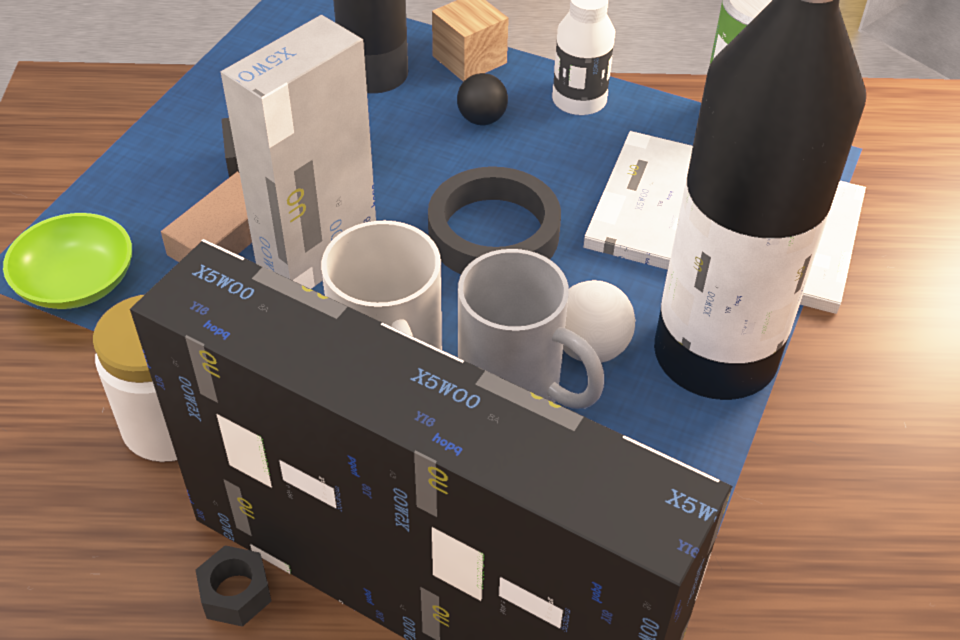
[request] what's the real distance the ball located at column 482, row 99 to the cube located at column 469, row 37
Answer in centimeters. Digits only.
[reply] 7.2
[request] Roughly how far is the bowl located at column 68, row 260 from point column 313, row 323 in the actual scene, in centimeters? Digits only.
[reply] 37.3
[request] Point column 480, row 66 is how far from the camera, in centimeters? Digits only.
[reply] 102.5
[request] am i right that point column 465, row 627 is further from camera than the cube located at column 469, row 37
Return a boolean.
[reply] false
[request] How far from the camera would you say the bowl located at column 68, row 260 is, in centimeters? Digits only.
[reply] 87.1
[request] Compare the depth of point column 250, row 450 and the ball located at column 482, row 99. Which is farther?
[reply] ball located at column 482, row 99
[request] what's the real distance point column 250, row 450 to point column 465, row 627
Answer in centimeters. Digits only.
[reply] 14.8
